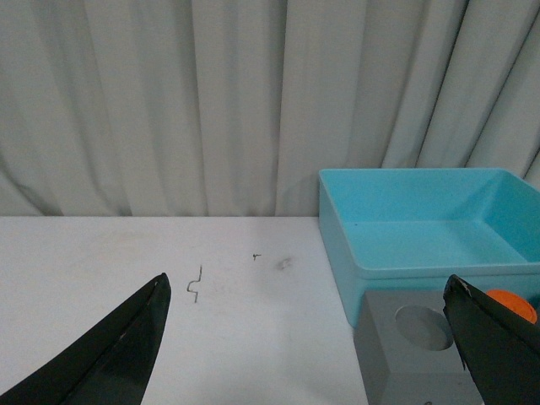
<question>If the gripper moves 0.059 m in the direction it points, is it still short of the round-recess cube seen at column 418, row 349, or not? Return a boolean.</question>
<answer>true</answer>
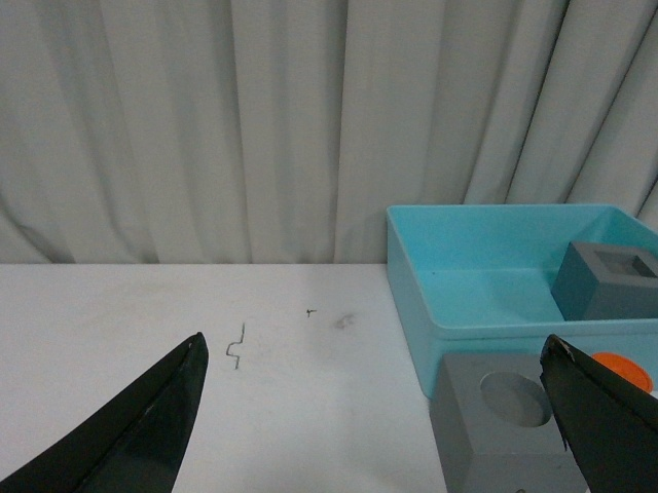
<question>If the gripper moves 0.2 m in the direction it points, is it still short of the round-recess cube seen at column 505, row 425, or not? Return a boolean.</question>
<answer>false</answer>
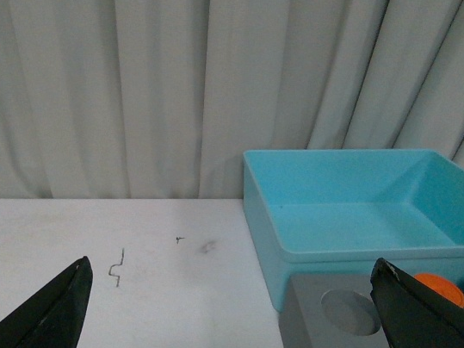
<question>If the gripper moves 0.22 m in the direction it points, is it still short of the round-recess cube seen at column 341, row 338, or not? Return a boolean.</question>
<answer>false</answer>
